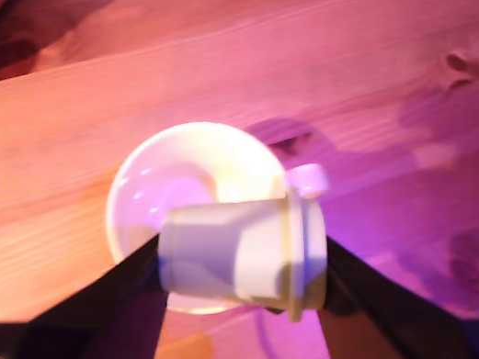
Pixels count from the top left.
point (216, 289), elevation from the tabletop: 0.15 m.
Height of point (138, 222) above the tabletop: 0.06 m.
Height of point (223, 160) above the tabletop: 0.06 m.
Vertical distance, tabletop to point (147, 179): 0.06 m.
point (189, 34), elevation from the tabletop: 0.00 m.
